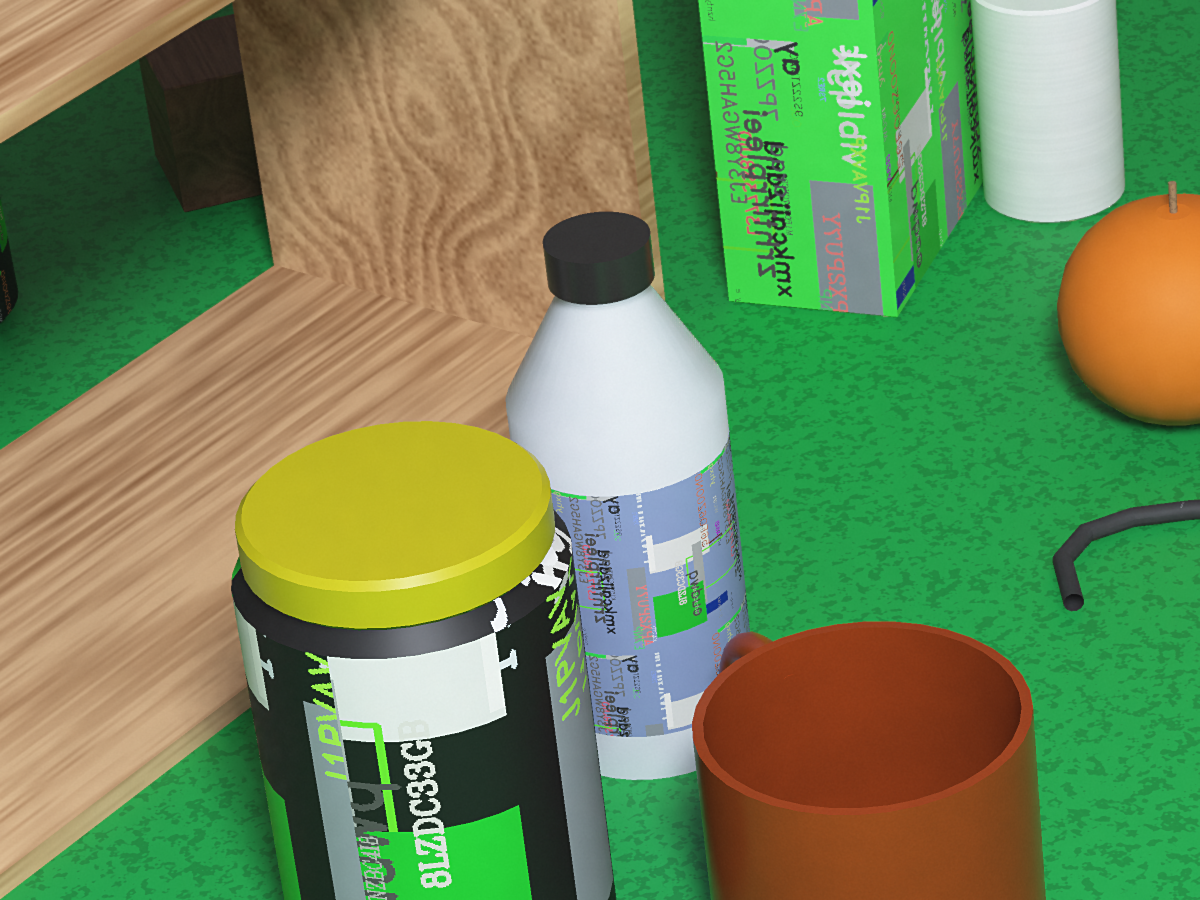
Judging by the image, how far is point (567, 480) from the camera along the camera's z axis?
1.27 metres

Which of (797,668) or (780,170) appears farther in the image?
(780,170)

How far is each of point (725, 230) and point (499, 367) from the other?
92 mm

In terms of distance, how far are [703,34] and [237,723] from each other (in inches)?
11.63

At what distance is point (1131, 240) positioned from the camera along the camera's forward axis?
1.42m

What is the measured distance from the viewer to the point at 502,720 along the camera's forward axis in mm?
1173

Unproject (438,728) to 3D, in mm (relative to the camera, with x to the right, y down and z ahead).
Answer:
(-41, 71, 1167)

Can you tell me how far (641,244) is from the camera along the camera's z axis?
4.109 ft

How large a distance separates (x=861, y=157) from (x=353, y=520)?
1.239 ft

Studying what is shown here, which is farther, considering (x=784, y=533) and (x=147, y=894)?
(x=784, y=533)

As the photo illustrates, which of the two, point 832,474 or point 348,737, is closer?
point 348,737

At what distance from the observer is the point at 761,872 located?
3.876 ft

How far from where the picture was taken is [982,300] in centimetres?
153.6

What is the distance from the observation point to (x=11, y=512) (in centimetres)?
146.7

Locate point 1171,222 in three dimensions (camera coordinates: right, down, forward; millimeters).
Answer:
(178, -71, 1423)

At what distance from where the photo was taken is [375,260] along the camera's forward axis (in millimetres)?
1561

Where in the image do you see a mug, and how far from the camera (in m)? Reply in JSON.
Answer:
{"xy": [863, 751], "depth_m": 1.253}

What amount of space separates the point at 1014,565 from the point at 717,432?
6.09 inches
